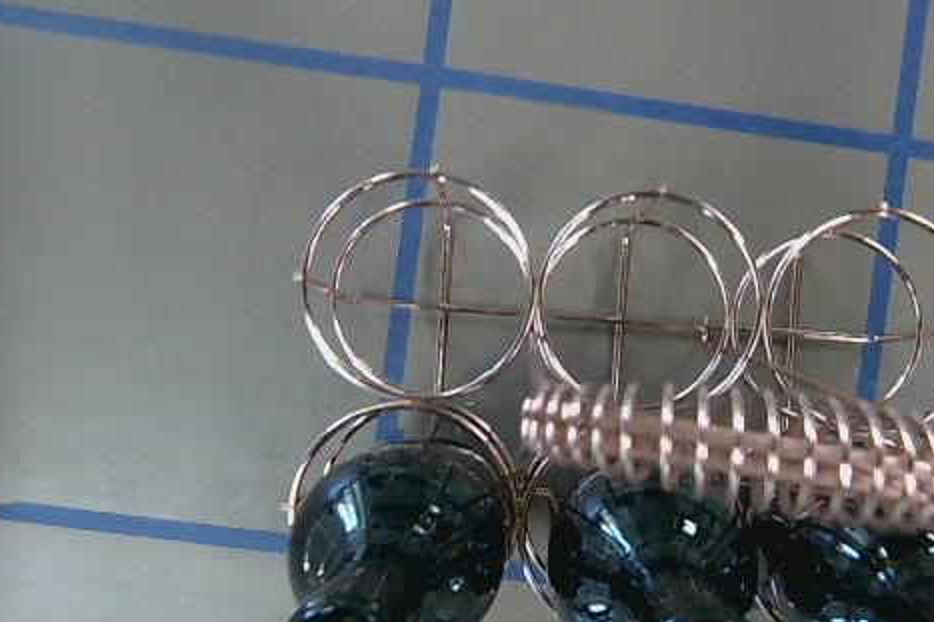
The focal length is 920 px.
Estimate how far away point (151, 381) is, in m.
0.456
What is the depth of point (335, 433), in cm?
46.1
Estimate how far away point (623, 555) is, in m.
0.284
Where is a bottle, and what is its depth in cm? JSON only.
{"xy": [401, 535], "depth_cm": 26.6}
